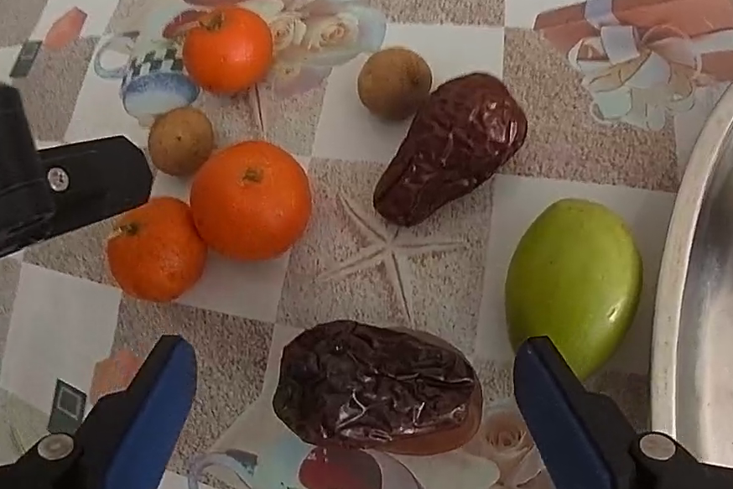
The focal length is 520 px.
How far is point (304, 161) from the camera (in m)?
0.19
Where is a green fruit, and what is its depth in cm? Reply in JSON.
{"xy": [574, 277], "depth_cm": 12.1}
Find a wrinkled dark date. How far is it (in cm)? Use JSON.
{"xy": [467, 129], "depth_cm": 14.4}
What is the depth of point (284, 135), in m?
0.19
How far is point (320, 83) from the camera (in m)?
0.20
